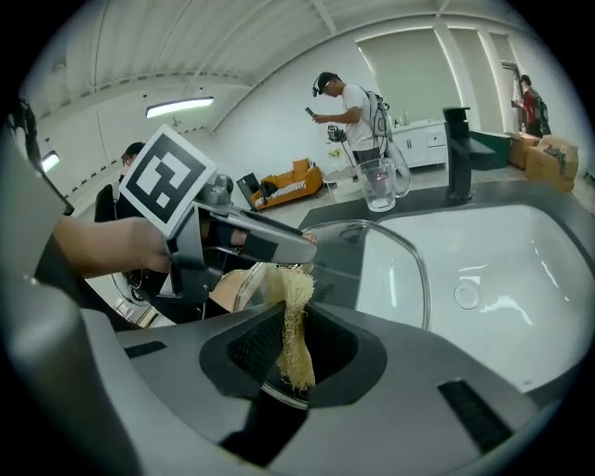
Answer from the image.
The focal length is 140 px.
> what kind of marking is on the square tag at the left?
it has a black and white blocky marker pattern.
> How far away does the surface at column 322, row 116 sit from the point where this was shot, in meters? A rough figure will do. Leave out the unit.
1.0
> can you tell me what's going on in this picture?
it's a fisheye view of a gripper near a white sink, with a pale yellow stringy item in the middle, a clear pitcher on the counter and people standing in the room behind.
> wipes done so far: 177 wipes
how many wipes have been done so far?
177 wipes have been done so far.
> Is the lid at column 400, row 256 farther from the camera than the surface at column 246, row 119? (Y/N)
N
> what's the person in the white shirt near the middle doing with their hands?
they're holding up a small dark device in front of them.
